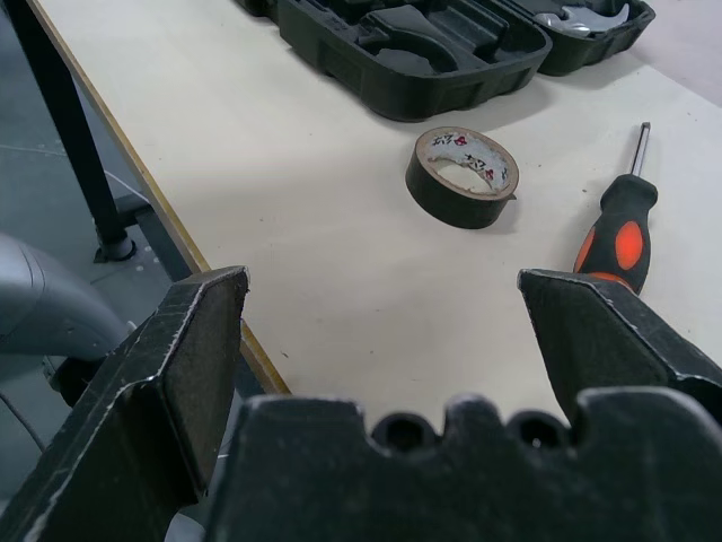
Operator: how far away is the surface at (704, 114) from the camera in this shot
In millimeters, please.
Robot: About 325 millimeters
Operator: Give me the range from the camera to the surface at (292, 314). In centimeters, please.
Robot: About 15.1 centimeters
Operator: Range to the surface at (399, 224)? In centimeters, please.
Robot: About 19.0 centimeters
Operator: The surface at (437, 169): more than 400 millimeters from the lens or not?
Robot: Nope
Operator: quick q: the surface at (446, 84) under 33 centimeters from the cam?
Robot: Yep
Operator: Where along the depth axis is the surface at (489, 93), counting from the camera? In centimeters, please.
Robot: About 26.0 centimeters
